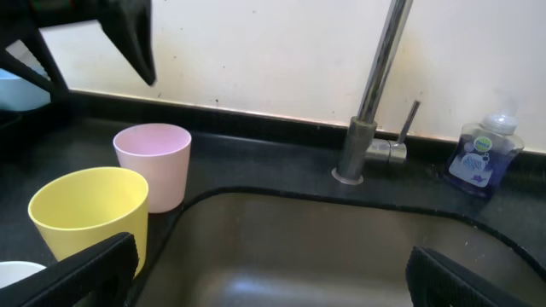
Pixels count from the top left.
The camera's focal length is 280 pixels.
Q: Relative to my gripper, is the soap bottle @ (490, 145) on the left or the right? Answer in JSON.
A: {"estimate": "right"}
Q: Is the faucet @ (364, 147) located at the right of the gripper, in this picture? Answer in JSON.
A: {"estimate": true}
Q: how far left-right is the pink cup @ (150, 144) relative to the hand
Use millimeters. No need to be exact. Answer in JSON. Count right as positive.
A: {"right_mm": -144}
